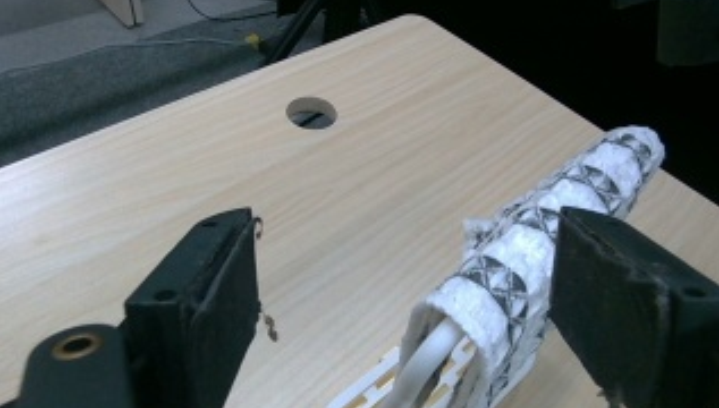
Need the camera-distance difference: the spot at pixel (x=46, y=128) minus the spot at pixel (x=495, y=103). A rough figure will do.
71 cm.
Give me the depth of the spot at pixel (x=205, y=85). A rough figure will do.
Looks like 145 cm.
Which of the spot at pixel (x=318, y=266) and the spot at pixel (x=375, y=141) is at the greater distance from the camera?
The spot at pixel (x=375, y=141) is the farther one.
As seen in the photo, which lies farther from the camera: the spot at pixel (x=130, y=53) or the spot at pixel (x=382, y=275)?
It would be the spot at pixel (x=130, y=53).
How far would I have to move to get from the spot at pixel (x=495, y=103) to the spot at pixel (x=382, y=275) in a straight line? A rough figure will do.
It's about 27 cm.
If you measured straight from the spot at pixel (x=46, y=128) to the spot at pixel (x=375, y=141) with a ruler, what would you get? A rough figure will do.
113 cm or so.
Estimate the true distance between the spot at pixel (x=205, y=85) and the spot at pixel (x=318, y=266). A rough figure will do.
My estimate is 123 cm.
